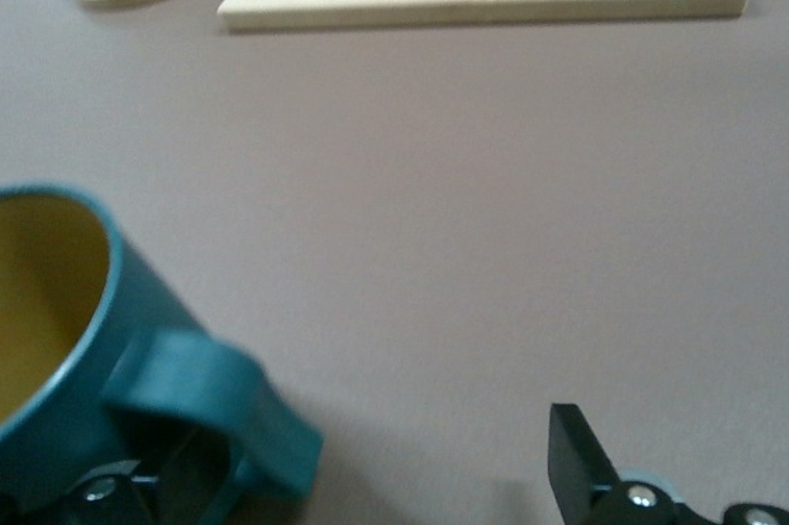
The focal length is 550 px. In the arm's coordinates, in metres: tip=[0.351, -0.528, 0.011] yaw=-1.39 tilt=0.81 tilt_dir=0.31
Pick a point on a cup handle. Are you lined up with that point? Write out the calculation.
Cup handle: at (212, 407)
Going straight down, the gripper lands at: (402, 455)
Offset right in the picture ≈ -0.025 m
Offset up in the picture ≈ -0.014 m (as if seen from straight overhead; perspective puts the point's pixel above the landing spot)
Picture right, in the arm's axes = (cos(yaw), sin(yaw)) = (cos(-1.39), sin(-1.39)) = (0.180, -0.984)
Picture up, in the arm's axes = (-sin(yaw), cos(yaw)) = (0.984, 0.180)
Move = offset right · picture right + offset up · picture up = -0.025 · (0.180, -0.984) + (-0.014) · (0.984, 0.180) = (-0.018, 0.022) m
Target = tip + move = (0.351, -0.528) + (-0.018, 0.022) = (0.333, -0.506) m
Length of the move = √((-0.018)² + 0.022²) = 0.028 m
Lined up (within 0.02 m)? 0.028 ≥ 0.02, so no
